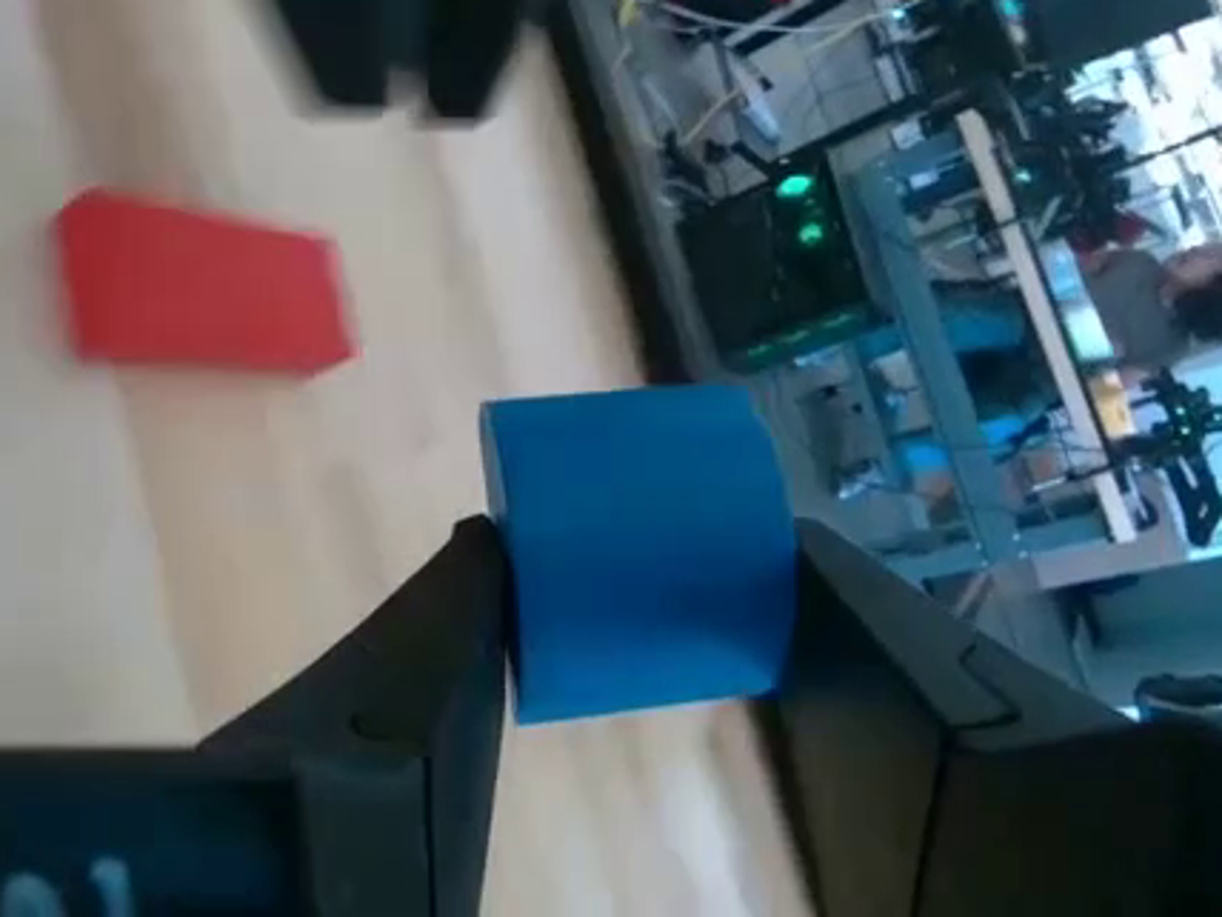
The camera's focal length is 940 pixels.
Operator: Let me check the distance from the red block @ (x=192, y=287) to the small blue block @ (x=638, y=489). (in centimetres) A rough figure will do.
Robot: Approx. 12 cm
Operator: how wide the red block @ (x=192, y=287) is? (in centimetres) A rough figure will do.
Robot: Approx. 3 cm
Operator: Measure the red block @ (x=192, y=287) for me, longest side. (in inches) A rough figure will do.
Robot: Approx. 2 in
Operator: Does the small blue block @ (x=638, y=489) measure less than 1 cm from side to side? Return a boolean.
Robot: False
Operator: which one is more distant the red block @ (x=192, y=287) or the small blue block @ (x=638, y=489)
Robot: The red block
